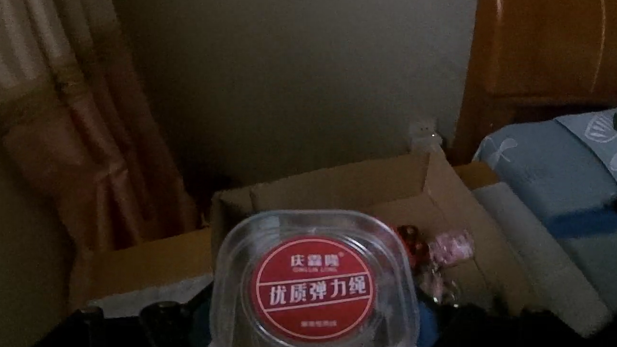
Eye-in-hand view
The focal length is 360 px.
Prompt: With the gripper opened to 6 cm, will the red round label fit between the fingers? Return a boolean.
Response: true

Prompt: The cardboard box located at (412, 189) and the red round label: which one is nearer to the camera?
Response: the red round label

